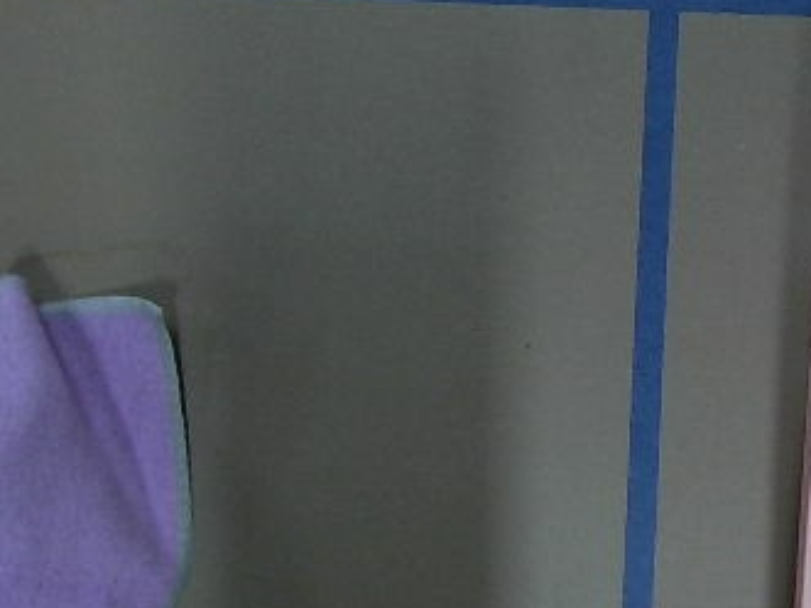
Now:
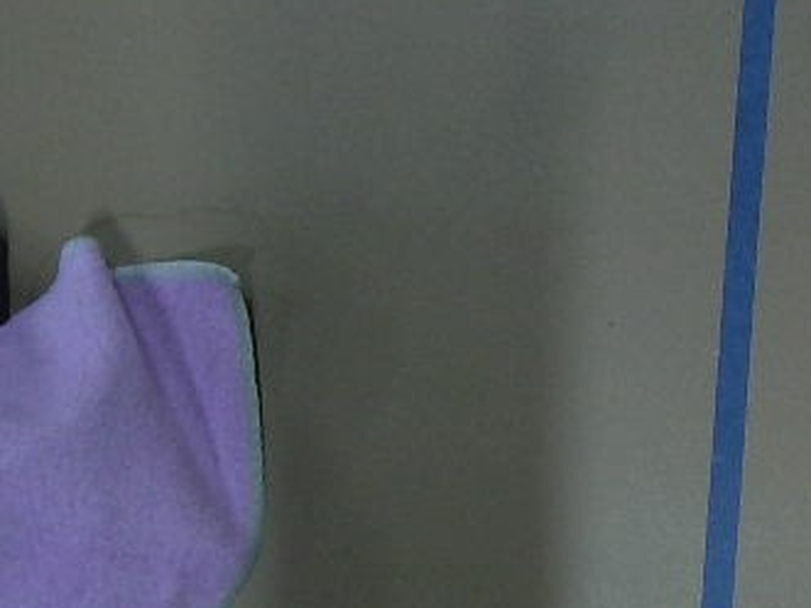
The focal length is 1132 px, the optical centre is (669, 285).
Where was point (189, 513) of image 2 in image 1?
[116, 542]
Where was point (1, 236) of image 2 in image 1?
out of view
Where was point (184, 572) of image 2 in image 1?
[112, 600]
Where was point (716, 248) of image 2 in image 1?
[628, 272]
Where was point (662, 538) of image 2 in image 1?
[582, 553]
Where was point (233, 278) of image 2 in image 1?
[158, 311]
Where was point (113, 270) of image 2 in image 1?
[39, 307]
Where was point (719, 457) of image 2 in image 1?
[635, 473]
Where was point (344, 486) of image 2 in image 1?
[270, 512]
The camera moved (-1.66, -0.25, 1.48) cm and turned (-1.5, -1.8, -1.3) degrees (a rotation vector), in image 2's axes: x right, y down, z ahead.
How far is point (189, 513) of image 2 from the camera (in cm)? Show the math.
In image 1: (116, 542)
Lens distortion: small
Corrected for the turn = (116, 542) rotated by (1.5, 1.8, 1.3) degrees = (157, 496)
Parallax in x = 157 − 189 = -32 px
Pixels from centre = 157 − 669 = -512 px
Depth = (focal length × move right − pixels from centre × move ahead) ÷ parallax = (1132 × (-1.66) − (-512) × 1.48) ÷ (-32) = (-1879.12 − (-757.76)) ÷ (-32) = -1121.36 ÷ (-32) = 35.0 cm
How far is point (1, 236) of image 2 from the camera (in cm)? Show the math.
In image 1: out of view, so can't triangulate
Depth by eye ≈ 36.7 cm
